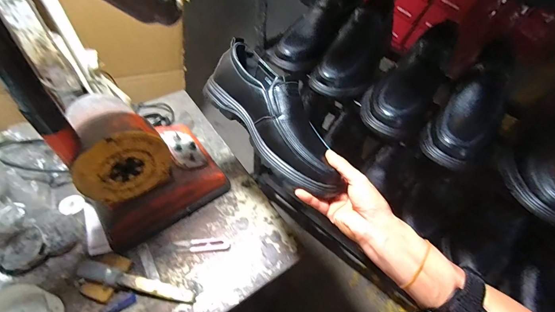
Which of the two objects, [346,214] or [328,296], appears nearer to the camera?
[346,214]

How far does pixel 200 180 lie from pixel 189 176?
2.2 centimetres

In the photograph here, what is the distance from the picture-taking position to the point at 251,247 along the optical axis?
52.8 centimetres

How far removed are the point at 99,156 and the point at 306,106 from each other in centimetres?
48.2

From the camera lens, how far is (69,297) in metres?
0.455

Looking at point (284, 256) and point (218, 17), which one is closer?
point (284, 256)

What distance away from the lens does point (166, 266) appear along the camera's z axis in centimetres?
49.8

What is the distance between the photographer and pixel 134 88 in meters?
0.788

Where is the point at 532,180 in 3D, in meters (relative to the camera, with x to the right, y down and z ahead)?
(0.329, 0.032, 0.366)

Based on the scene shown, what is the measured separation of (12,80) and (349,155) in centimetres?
63.1

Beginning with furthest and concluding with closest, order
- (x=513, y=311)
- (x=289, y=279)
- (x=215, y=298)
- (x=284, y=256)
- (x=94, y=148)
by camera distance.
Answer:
(x=289, y=279)
(x=284, y=256)
(x=215, y=298)
(x=94, y=148)
(x=513, y=311)

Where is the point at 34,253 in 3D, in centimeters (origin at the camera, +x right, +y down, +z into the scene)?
(-39.6, 15.9, 46.2)

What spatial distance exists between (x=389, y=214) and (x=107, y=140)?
1.218 ft

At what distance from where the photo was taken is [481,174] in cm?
44.8

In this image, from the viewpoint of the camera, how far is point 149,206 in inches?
20.06

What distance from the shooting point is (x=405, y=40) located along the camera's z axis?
1.600 m

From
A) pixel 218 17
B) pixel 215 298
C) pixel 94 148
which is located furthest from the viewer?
pixel 218 17

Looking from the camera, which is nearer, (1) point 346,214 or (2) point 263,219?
(1) point 346,214

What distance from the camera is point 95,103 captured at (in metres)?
0.447

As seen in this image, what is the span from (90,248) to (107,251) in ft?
0.090

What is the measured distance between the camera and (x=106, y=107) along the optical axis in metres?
0.440

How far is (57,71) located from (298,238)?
2.433 feet

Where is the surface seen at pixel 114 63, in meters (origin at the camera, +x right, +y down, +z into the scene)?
(-0.417, -0.238, 0.725)
